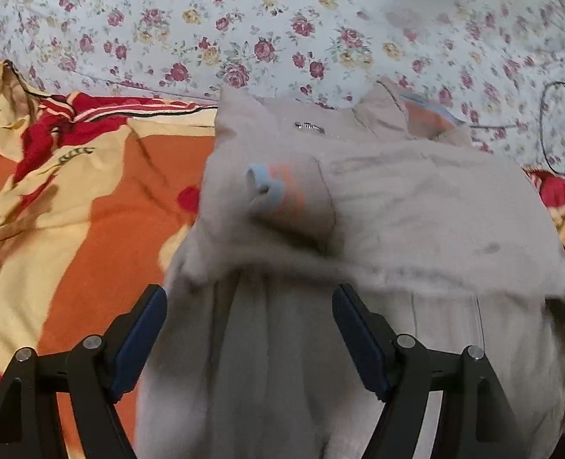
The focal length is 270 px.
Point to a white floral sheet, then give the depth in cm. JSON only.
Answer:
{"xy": [263, 13], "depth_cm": 24.3}

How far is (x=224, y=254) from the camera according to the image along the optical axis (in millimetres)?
150

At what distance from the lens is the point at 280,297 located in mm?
149

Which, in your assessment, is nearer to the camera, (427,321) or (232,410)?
(232,410)

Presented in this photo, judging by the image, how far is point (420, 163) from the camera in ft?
0.668

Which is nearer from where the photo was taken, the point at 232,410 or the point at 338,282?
the point at 232,410

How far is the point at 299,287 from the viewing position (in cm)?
15.5

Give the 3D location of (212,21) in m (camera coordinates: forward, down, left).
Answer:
(0.242, -0.253, 0.077)

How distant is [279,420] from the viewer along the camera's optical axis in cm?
10.6

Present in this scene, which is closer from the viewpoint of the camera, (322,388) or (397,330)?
(322,388)

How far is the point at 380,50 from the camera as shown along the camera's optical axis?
266mm

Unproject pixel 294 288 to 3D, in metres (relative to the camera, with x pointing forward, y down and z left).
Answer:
(0.154, 0.035, -0.007)

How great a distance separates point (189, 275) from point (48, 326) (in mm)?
115

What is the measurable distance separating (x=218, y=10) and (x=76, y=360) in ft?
1.177

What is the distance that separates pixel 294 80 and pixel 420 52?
0.613 ft

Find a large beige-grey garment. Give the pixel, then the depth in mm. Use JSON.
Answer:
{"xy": [413, 216], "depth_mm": 178}

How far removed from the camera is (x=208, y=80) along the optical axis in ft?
0.920

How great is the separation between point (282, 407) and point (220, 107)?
0.239 meters

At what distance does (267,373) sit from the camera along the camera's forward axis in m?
0.120
